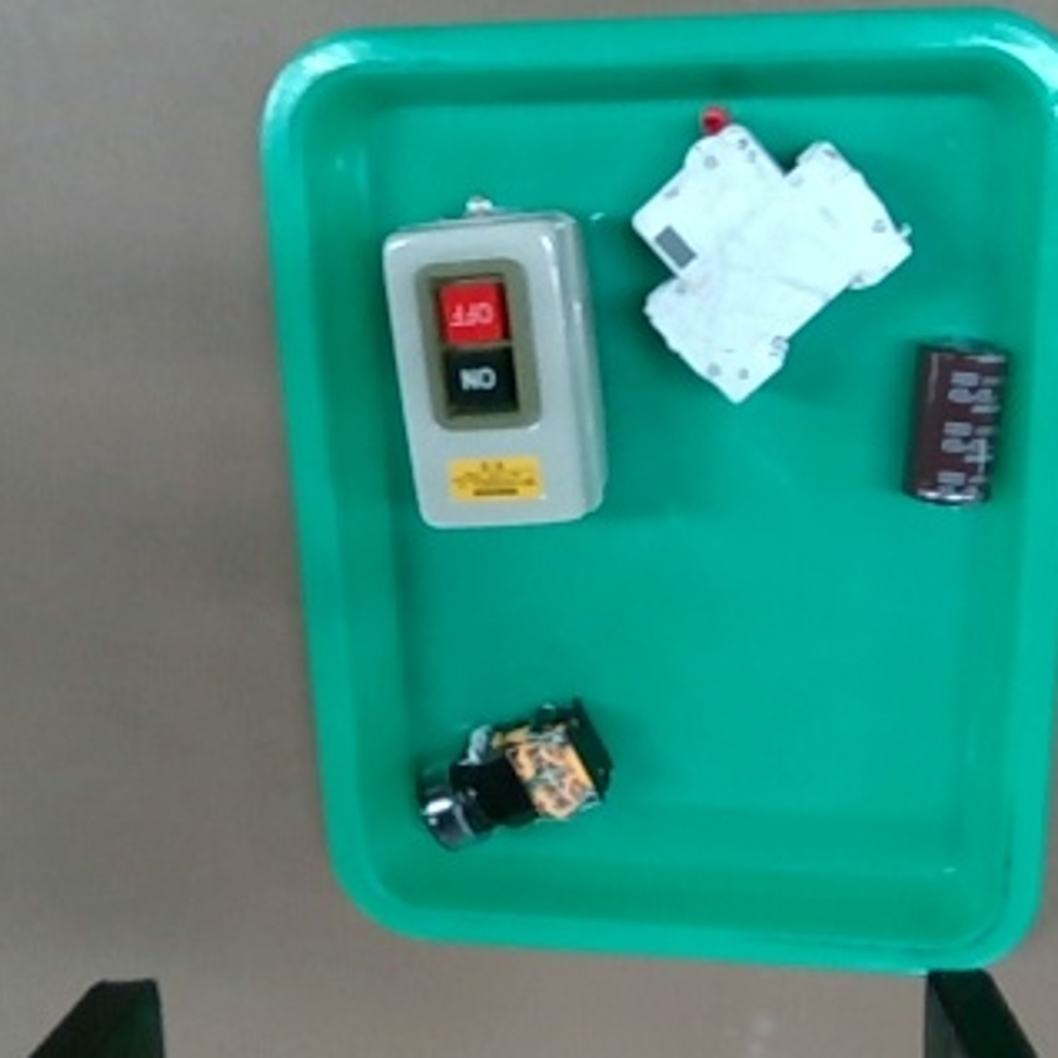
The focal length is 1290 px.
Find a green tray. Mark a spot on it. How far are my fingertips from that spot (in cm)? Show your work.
Where the fingertips would meet: pixel (551, 1000), depth ≈ 16.4 cm
Green tray: pixel (810, 657), depth ≈ 46.8 cm
Forward = object depth - fingertip depth = 46.8 - 16.4 = 30.4 cm
Right of the fingertips ≈ 7.5 cm
Down from the fingertips ≈ -1.0 cm
Straight-line distance = √(forward² + right² + down²) = √(30.4² + 7.5² + (-1.0)²) = 31.3 cm
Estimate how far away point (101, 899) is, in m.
0.551
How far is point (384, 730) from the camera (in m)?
0.487
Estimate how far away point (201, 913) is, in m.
0.544
